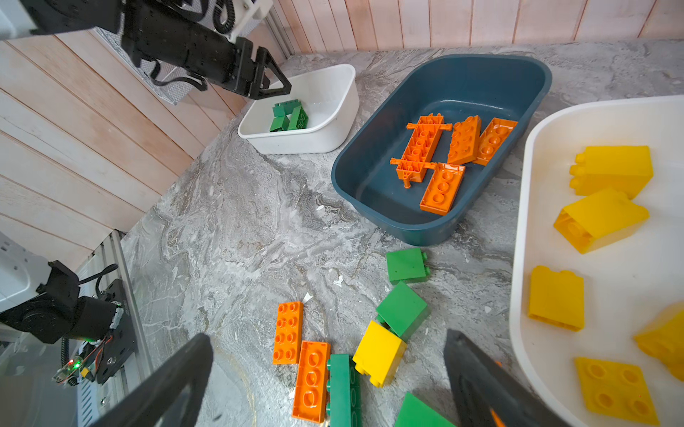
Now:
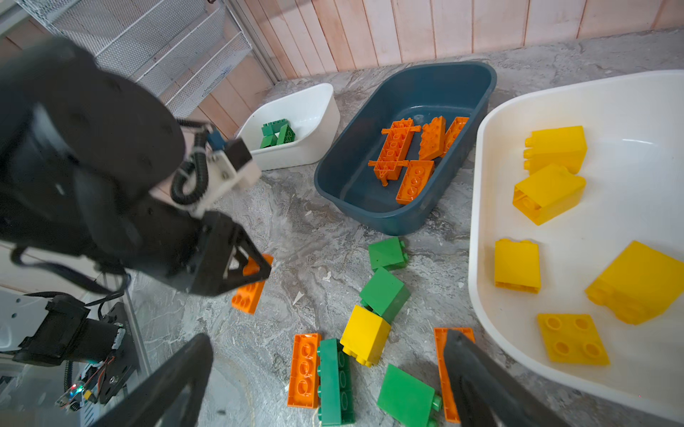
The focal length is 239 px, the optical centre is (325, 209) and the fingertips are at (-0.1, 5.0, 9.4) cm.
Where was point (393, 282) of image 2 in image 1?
[415, 301]
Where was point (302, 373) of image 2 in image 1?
[309, 383]
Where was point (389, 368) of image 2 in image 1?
[406, 395]
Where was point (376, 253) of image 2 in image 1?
[394, 264]
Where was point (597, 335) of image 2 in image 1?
[647, 392]
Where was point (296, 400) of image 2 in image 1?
[301, 411]
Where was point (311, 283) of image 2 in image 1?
[320, 285]
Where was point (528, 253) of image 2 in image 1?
[571, 286]
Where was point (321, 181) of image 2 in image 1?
[337, 177]
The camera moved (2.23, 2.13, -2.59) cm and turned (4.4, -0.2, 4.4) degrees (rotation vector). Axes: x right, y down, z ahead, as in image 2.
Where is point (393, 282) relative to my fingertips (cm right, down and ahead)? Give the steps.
In image 1: (415, 301)
Lens distortion: small
Without the rotation = (415, 301) rotated by (-4.4, 0.2, -4.4) degrees = (427, 315)
Parallax in x = 427 − 393 = 34 px
Pixels from centre = 427 − 325 = 102 px
Depth = (focal length × move right − pixels from centre × move ahead) ÷ parallax = (239 × 2.23 − 102 × (-2.59)) ÷ 34 = (532.97 − (-264.18)) ÷ 34 = 797.15 ÷ 34 = 23.4 cm
Right of the camera ≈ 6.7 cm
Down from the camera ≈ 6.8 cm
Offset = (right, down, depth) − fingertips = (6.7, 6.8, 23.4) − (-0.1, 5.0, 9.4) = (6.8, 1.8, 14.0) cm
Between the fingers? no
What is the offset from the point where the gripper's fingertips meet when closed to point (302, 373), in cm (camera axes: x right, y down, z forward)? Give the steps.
In image 1: (309, 383)
Lens distortion: small
Without the rotation = (309, 383) rotated by (-4.4, 0.2, -4.4) degrees = (324, 414)
Parallax in y = 414 − 373 = 41 px
Pixels from centre = 414 − 209 = 205 px
Depth = (focal length × move down − pixels from centre × move ahead) ÷ parallax = (239 × 2.13 − 205 × (-2.59)) ÷ 41 = (509.07 − (-530.95)) ÷ 41 = 1040.02 ÷ 41 = 25.4 cm
Right of the camera ≈ -2.4 cm
Down from the camera ≈ 16.4 cm
Offset = (right, down, depth) − fingertips = (-2.4, 16.4, 25.4) − (-0.1, 5.0, 9.4) = (-2.3, 11.4, 16.0) cm
Between the fingers? no
